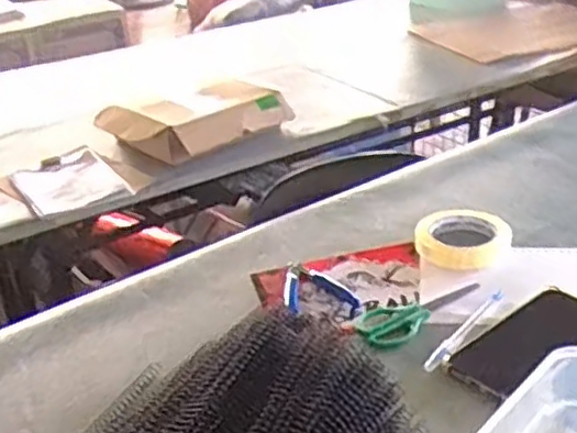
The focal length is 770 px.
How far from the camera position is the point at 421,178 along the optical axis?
1.088m

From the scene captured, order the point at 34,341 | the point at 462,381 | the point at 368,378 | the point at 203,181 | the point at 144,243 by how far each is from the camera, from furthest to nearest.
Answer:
the point at 144,243 > the point at 203,181 > the point at 34,341 > the point at 462,381 > the point at 368,378

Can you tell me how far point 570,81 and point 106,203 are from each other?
1.531 metres

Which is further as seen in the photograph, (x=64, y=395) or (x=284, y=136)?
(x=284, y=136)

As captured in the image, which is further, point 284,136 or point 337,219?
point 284,136

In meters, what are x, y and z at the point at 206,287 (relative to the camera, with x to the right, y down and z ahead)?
(-0.093, 0.080, 0.877)

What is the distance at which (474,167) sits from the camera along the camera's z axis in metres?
1.114

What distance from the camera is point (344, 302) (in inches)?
32.13

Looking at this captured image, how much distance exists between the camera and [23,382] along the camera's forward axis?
2.499 ft

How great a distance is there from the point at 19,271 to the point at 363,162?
691 millimetres

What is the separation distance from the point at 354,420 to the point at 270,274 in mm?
319

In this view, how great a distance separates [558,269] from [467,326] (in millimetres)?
149

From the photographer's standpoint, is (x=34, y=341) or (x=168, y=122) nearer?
(x=34, y=341)

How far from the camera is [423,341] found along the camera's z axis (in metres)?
0.744

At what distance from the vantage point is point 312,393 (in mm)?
579

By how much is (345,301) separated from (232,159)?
0.845m

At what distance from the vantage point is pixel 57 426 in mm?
704

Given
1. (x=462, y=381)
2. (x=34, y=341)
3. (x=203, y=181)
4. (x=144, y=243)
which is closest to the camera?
(x=462, y=381)

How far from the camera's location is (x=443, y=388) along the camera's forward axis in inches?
26.86

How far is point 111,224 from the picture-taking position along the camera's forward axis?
157.3 centimetres

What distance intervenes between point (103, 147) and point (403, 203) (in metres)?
1.042

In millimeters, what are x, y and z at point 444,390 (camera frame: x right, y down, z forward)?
(138, 154, 680)

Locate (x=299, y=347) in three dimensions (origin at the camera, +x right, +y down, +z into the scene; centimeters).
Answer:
(0.9, 10.6, 62.7)
